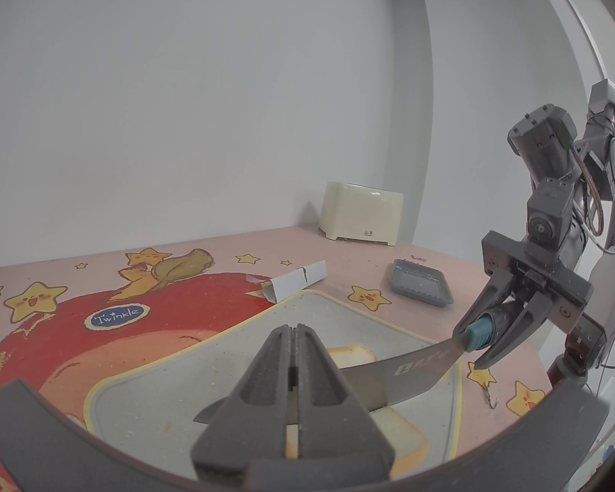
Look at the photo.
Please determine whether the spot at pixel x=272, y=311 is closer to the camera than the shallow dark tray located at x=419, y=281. Yes
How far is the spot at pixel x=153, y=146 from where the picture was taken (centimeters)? It's 24.3 cm away.
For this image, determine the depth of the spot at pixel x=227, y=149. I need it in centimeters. 36.6 cm.
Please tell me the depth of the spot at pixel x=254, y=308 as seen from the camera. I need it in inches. Close to 8.4 in.
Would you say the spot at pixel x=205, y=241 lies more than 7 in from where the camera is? Yes
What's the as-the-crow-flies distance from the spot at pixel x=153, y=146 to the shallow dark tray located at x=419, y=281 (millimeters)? Somewhere around 529 mm.
